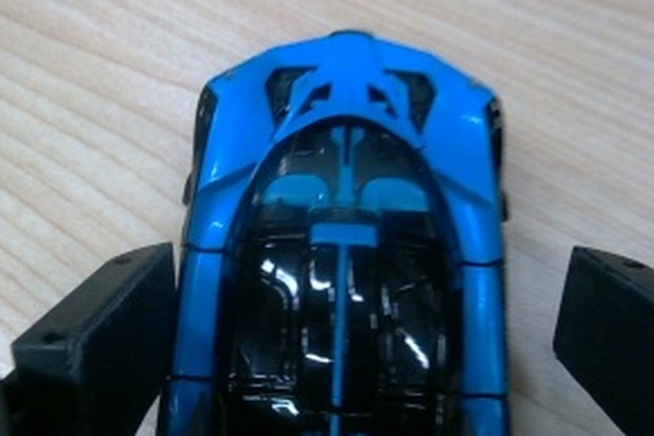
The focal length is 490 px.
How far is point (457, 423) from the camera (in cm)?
7.4
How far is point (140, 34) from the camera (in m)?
0.144
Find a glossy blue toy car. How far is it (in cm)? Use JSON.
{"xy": [333, 407], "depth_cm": 7.1}
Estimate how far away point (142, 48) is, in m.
0.143
